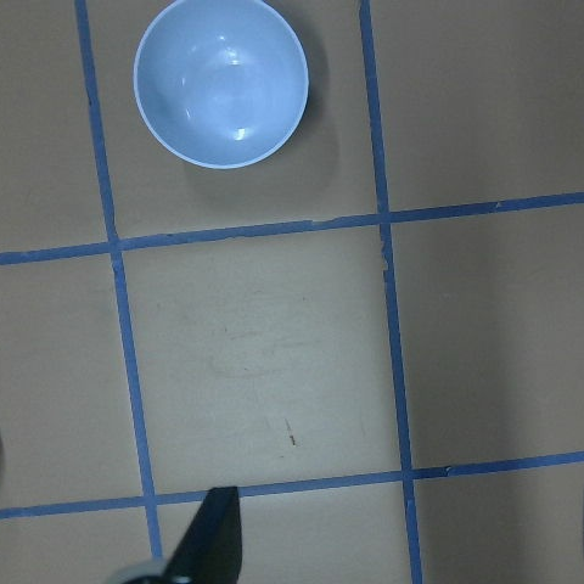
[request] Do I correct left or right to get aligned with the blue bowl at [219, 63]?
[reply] That's left.
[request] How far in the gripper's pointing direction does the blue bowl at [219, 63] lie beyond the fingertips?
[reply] Approx. 34.3 centimeters.
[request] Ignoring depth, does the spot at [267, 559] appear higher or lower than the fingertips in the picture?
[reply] The spot at [267, 559] is lower in the picture.
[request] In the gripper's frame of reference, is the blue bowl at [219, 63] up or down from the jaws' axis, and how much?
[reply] Shift 21.5 centimeters up.
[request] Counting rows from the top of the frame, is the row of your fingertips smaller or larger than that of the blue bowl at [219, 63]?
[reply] The row number is larger for the fingertips.
